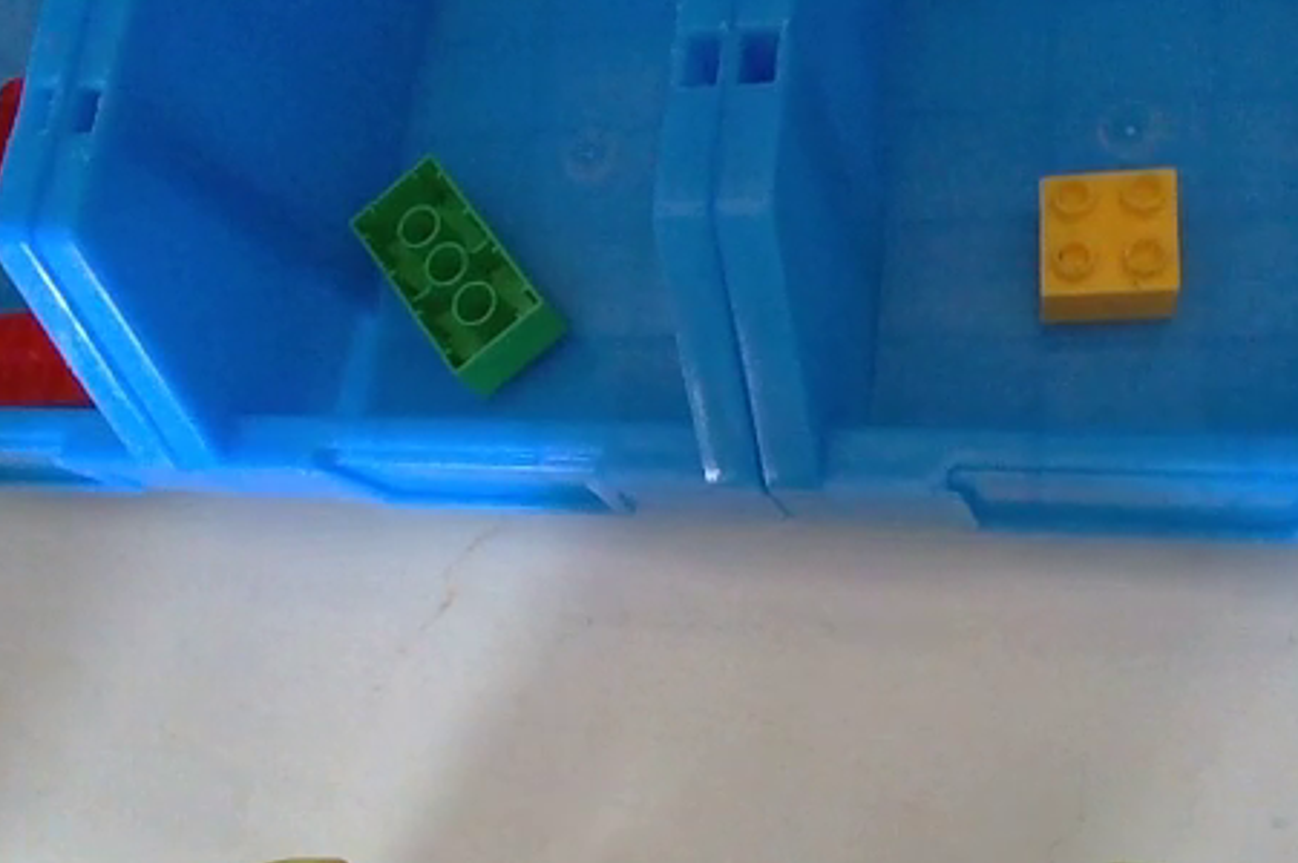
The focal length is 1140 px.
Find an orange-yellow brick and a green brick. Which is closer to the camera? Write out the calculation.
Orange-yellow brick: at (1112, 248), depth: about 26.9 cm
Green brick: at (461, 268), depth: about 31.3 cm
Depths: 26.9 < 31.3
Closer to the camera: orange-yellow brick
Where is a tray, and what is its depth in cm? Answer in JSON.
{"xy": [718, 473], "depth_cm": 24.2}
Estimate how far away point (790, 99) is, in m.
0.203
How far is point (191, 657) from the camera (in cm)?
33.9
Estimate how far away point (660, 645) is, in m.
0.300
